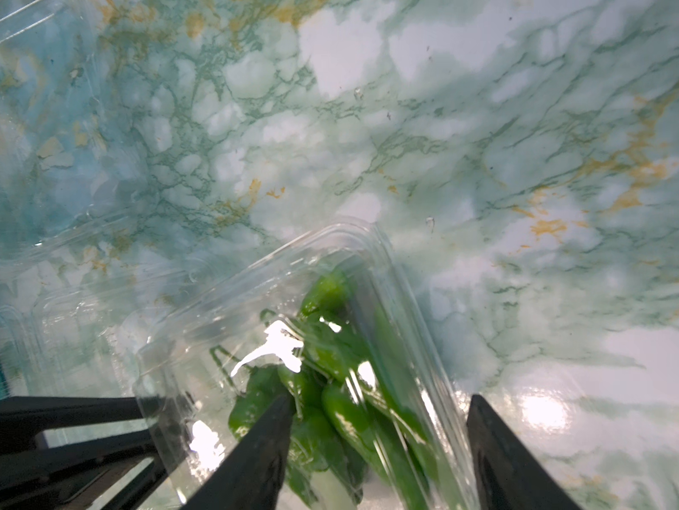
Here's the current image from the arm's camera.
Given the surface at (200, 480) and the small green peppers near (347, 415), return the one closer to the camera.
small green peppers near (347, 415)
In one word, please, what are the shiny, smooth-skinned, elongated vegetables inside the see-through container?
Peppers
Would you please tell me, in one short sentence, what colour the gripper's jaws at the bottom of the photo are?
The gripper's jaws are black.
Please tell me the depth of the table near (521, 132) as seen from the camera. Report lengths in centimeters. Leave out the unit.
11.6
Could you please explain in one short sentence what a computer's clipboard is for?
A clipboard temporarily holds copied or cut data so that it can be pasted elsewhere.
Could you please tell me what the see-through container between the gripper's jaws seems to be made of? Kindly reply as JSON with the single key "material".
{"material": "plastic"}
